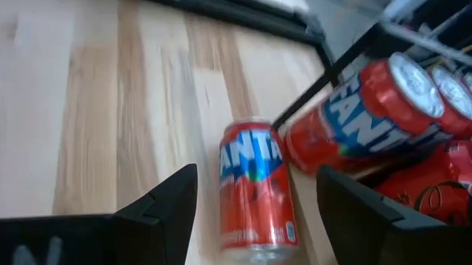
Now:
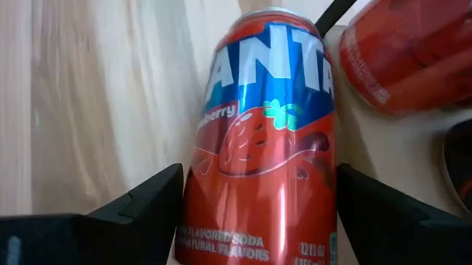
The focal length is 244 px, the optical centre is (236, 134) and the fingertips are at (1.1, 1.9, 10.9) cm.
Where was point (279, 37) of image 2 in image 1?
[246, 138]
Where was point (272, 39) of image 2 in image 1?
[243, 139]
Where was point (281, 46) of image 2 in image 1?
[247, 142]
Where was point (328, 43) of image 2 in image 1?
[279, 133]
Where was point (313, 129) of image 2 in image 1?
[272, 178]
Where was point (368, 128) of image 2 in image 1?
[298, 182]
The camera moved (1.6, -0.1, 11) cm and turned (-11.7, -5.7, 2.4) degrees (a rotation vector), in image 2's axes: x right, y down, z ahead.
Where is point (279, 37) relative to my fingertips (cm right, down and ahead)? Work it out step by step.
Match in image 1: (246, 138)
Lens distortion: small
Corrected for the turn = (246, 138) rotated by (11.7, 5.7, -2.4) degrees = (270, 86)
Parallax in y = 86 − 37 = 49 px
Pixels from centre = 86 − 134 = -48 px
Depth = (focal length × move down − pixels from centre × move ahead) / parallax = (244 × (-0.1) − (-48) × 11) / 49 = (-24.4 − (-528)) / 49 = 503.6 / 49 = 10.3 cm
Right of the camera = (x − centre x) × depth / focal length = (279 − 236) × 10.3 / 244 = 1.8 cm
Down from the camera = (y − centre y) × depth / focal length = (37 − 134) × 10.3 / 244 = -4.1 cm
From the fingertips = (right, down, depth) − fingertips = (1.8, -4.1, 10.3) − (1.1, 1.9, 10.9) = (0.7, -6.0, -0.6) cm
Between the fingers? no
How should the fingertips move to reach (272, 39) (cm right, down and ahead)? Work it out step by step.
Match in image 1: (243, 139)
Lens distortion: small
Corrected for the turn = (243, 139) rotated by (11.7, 5.7, -2.4) degrees = (267, 88)
Parallax in y = 88 − 39 = 49 px
Pixels from centre = 88 − 134 = -46 px
Depth = (focal length × move down − pixels from centre × move ahead) / parallax = (244 × (-0.1) − (-46) × 11) / 49 = (-24.4 − (-506)) / 49 = 481.6 / 49 = 9.8 cm
Right of the camera = (x − centre x) × depth / focal length = (272 − 236) × 9.8 / 244 = 1.4 cm
Down from the camera = (y − centre y) × depth / focal length = (39 − 134) × 9.8 / 244 = -3.8 cm
From the fingertips = (right, down, depth) − fingertips = (1.4, -3.8, 9.8) − (1.1, 1.9, 10.9) = (0.3, -5.7, -1.1) cm
Between the fingers? no
